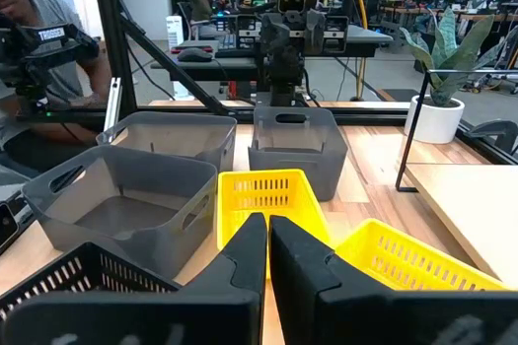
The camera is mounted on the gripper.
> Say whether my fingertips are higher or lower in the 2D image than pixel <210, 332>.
Higher.
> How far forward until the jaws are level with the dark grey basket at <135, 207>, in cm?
Roughly 31.6 centimeters.
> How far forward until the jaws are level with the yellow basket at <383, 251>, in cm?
Roughly 18.9 centimeters.
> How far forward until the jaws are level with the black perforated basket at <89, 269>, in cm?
Roughly 16.0 centimeters.
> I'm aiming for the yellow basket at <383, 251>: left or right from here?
Right.
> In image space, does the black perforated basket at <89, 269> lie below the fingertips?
Yes.
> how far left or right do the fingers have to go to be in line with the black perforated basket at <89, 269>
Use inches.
Left: 6.2 inches.
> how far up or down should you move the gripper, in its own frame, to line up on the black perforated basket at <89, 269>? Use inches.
Down: 5.7 inches.
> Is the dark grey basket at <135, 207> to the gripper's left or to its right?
Left.
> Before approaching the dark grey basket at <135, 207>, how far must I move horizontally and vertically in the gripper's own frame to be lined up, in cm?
Left: 16.2 centimeters, then down: 15.7 centimeters.
